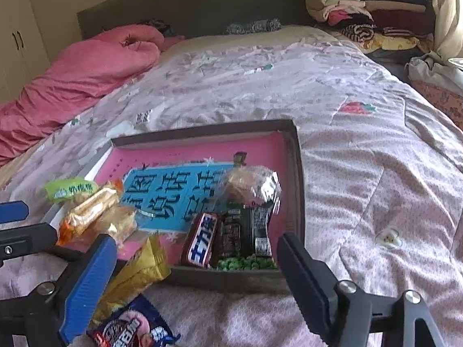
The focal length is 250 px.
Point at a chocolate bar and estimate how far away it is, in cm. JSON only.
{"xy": [203, 237], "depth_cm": 20.9}
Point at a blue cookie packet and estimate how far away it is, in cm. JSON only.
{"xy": [132, 337], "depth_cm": 15.6}
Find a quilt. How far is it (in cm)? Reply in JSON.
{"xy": [385, 170], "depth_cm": 22.9}
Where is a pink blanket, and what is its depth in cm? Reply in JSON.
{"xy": [59, 101], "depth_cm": 71.3}
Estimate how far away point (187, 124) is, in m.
0.465
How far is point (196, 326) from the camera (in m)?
0.171
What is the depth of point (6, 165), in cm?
61.8
